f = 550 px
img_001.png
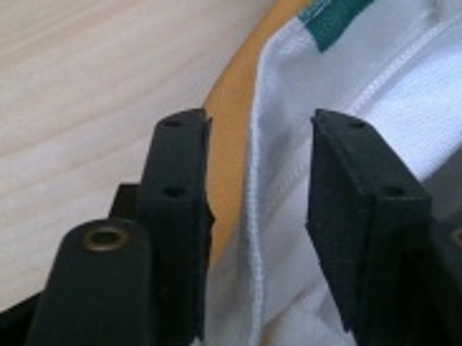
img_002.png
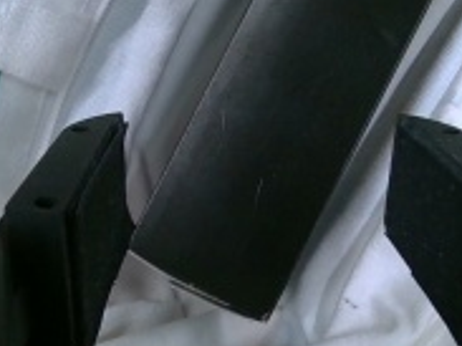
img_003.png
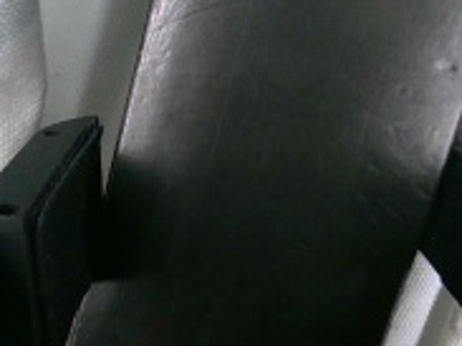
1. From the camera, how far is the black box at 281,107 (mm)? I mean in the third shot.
74
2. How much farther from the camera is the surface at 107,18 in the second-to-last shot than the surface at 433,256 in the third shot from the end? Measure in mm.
93
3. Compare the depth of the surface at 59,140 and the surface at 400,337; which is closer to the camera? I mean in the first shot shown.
surface at 400,337
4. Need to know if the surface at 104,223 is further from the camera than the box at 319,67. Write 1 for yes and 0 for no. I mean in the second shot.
0
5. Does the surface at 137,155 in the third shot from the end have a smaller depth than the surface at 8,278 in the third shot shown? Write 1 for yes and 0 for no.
0
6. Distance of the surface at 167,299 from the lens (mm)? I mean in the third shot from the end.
82
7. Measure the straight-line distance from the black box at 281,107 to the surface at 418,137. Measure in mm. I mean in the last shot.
19
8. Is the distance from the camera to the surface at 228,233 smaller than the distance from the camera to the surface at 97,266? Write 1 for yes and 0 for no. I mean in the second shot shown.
0
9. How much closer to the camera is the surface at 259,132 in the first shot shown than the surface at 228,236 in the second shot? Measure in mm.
82
